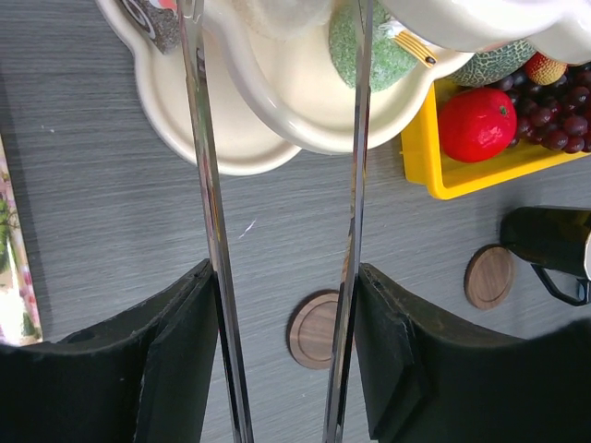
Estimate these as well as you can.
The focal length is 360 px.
In order to be centred horizontally, the black mug at pixel column 550, row 237 would have to be shifted to the left.
Best lateral move for the gripper to clear the wooden coaster at pixel column 489, row 277: left.
